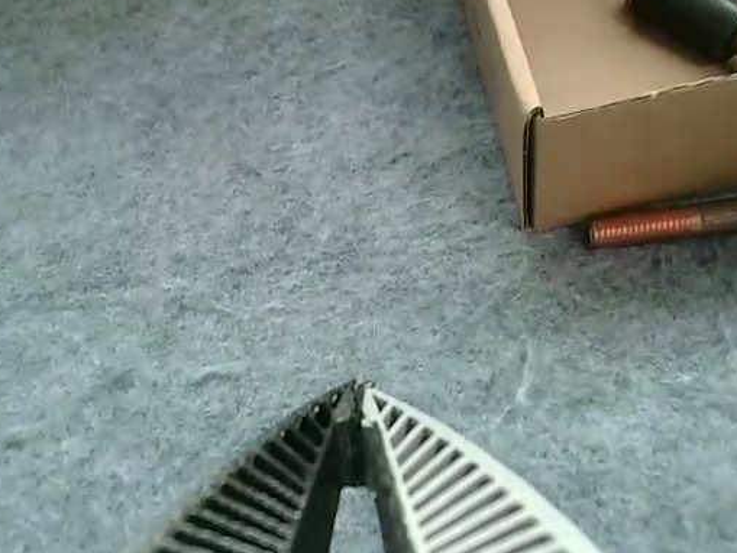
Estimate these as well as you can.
Question: Find the depth of the surface at 413,207. Reply in plain English.
Answer: The camera is separated from the surface at 413,207 by 20.8 cm.

Question: Check: the surface at 125,352 nearer than 30 cm to camera? (Y/N)
Answer: Y.

Question: is the surface at 146,71 behind the surface at 610,420 depth-wise
(Y/N)
Answer: Y.

Question: Tell me the distance between the camera and the surface at 393,0. Reply in plain English.
Answer: The surface at 393,0 sits 25.8 cm from the camera.

Question: From this vantage point, how far off is the surface at 107,264? Reply in plain English.
Answer: Seen from the camera, the surface at 107,264 lies at a depth of 22.5 cm.

